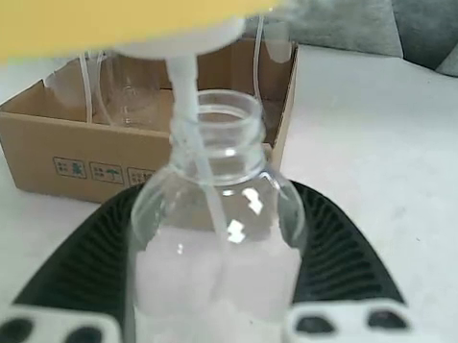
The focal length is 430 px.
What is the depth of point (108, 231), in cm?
10.4
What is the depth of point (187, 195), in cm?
10.8
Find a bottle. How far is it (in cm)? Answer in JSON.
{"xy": [202, 281], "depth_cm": 10.6}
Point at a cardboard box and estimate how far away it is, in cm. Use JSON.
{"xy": [60, 155], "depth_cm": 24.9}
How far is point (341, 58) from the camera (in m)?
0.501
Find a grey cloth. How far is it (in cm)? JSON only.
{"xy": [449, 12], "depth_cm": 42.8}
